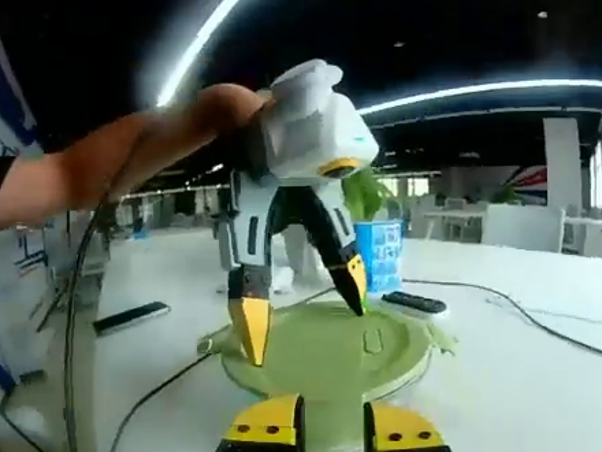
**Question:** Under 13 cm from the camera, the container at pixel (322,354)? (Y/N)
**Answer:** N

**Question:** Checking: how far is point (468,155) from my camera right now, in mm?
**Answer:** 4851 mm

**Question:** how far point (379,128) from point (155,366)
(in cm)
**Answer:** 576.9 cm

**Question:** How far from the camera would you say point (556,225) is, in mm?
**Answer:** 980 mm

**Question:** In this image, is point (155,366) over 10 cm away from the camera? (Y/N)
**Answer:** Y

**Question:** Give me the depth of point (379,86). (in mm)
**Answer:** 3689 mm

